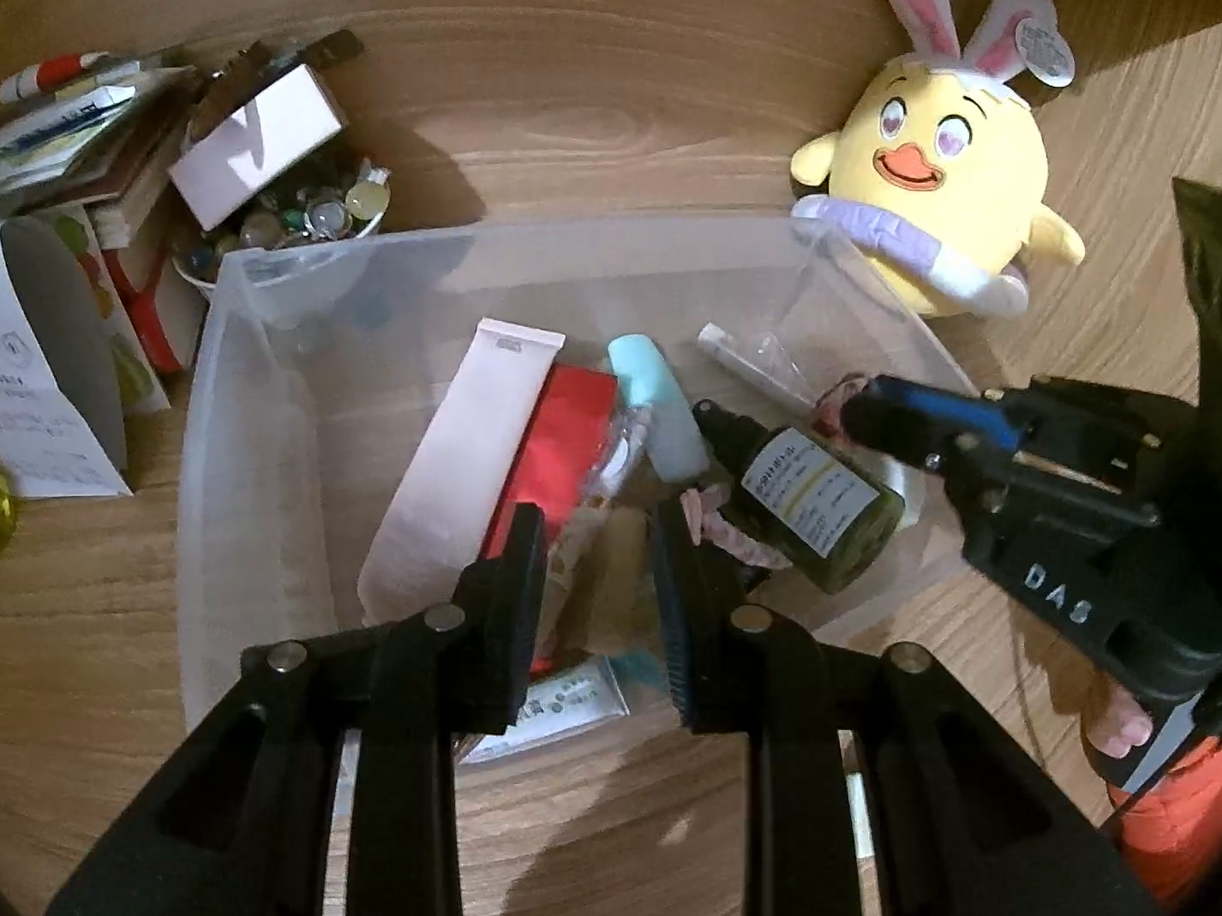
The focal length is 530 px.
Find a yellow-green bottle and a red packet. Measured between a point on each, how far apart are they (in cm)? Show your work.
Yellow-green bottle: at (800, 499), depth ≈ 15.9 cm
Red packet: at (567, 429), depth ≈ 18.2 cm
Offset across the image ≈ 7.9 cm
Depth offset = 18.2 - 15.9 = 2.3 cm
Distance = √(offset across the image² + depth offset²) = √(7.9² + 2.3²) = 8.2 cm
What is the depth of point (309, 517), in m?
0.17
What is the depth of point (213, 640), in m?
0.08
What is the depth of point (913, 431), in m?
0.14
